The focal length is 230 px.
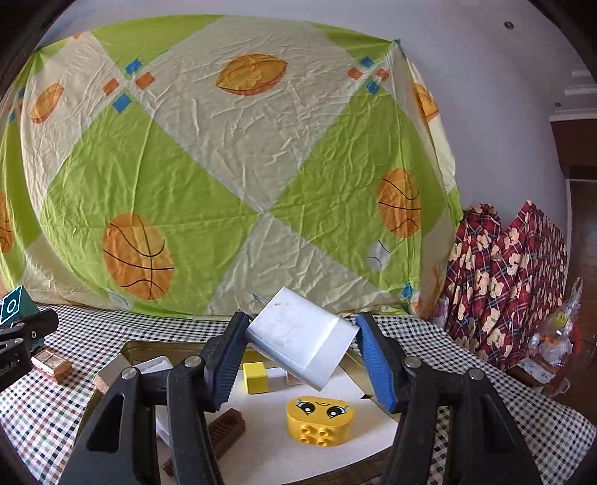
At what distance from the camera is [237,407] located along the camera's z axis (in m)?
0.205

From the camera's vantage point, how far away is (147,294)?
355 millimetres

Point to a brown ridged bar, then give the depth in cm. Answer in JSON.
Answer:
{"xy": [224, 429], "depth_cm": 15.4}

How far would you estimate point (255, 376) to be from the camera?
9.00 inches

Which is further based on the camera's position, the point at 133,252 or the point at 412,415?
the point at 133,252

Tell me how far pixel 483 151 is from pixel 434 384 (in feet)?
3.015

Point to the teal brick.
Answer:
(11, 308)

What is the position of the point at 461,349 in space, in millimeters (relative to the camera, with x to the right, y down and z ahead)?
(303, 175, 329)

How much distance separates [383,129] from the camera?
45.1 cm

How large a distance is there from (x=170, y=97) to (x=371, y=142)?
431 millimetres

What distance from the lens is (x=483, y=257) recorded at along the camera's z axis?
52.5 centimetres

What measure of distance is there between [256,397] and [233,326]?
0.599ft

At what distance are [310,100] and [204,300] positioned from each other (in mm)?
449

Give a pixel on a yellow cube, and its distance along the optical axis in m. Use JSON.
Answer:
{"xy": [255, 377], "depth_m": 0.228}

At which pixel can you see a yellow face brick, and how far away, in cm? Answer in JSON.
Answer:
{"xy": [321, 420], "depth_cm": 16.1}

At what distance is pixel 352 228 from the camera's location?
0.456 metres

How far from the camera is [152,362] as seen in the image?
0.523ft

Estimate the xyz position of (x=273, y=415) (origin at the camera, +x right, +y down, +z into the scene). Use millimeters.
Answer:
(-29, 167, 199)

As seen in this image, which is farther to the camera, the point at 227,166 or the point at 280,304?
the point at 227,166

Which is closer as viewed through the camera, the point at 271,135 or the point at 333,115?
the point at 271,135

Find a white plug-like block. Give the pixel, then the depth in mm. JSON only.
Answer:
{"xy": [300, 345], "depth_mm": 102}

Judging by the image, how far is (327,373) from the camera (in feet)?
0.306

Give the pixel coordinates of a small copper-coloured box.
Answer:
(50, 364)
